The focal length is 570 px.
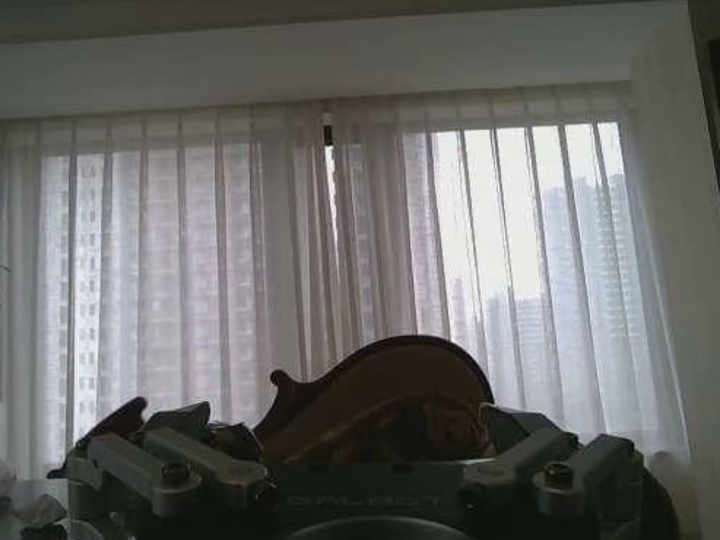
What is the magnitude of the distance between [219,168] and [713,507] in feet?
8.499

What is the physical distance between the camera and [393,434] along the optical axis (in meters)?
1.894

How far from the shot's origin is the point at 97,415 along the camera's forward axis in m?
2.656

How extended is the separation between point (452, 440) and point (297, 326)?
1161 millimetres

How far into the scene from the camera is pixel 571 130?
10.011 ft

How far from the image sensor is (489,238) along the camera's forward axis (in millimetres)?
2950

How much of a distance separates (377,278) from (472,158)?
31.49 inches

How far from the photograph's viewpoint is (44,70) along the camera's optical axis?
229.6cm

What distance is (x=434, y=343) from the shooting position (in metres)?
2.222

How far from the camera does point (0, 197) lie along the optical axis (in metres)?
2.845

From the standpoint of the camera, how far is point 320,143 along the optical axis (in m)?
2.985

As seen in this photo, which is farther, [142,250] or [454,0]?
[142,250]

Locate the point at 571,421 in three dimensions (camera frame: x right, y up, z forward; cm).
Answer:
(98.0, -70.4, 270.3)

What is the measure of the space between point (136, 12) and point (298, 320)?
59.64 inches

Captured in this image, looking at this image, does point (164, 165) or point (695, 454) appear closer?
point (695, 454)

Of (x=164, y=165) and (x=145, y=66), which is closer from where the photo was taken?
(x=145, y=66)

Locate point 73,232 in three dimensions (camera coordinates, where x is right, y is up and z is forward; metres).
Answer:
(-1.464, 0.192, 2.826)

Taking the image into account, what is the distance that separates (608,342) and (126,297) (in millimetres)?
2385

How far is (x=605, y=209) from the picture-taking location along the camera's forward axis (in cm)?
298.4

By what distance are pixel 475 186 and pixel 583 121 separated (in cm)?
66.8

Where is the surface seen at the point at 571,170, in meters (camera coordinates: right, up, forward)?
(1.080, 0.512, 3.014)
